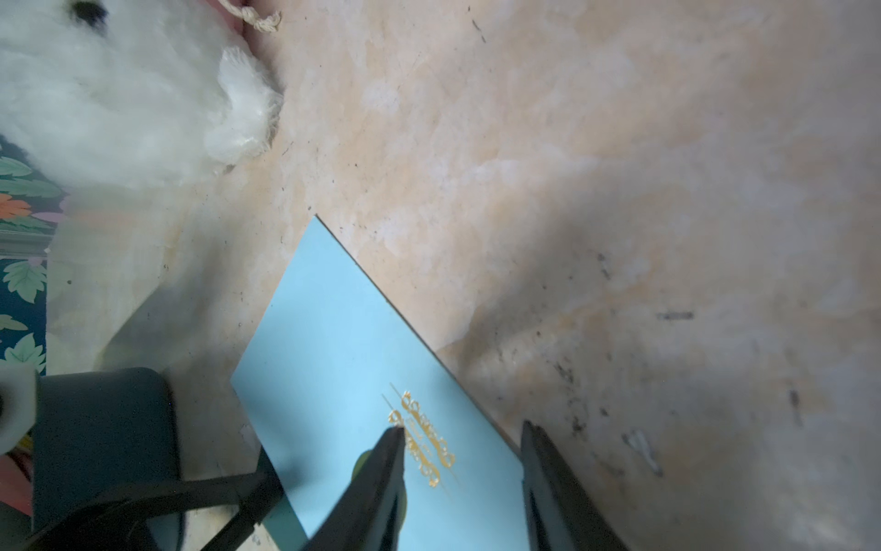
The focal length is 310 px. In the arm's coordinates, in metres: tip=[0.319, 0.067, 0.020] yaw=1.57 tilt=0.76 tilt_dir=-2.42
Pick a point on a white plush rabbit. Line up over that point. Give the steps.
White plush rabbit: at (119, 95)
Where the gripper would land: (476, 428)
Offset right in the image ≈ -0.159 m
Offset up in the image ≈ 0.130 m
Image right, in the arm's axes = (cos(yaw), sin(yaw)) = (cos(1.57), sin(1.57)) = (0.001, 1.000)
Image up, in the arm's axes = (-sin(yaw), cos(yaw)) = (-1.000, 0.001)
Move = offset right · image right + offset up · image up = -0.159 · (0.001, 1.000) + 0.130 · (-1.000, 0.001) = (-0.130, -0.159) m
Target = tip + move = (0.319, 0.067) + (-0.130, -0.159) = (0.189, -0.092) m
Distance to move = √((-0.130)² + (-0.159)²) = 0.205 m
Already lined up (within 0.02 m)? 0.205 ≥ 0.02, so no
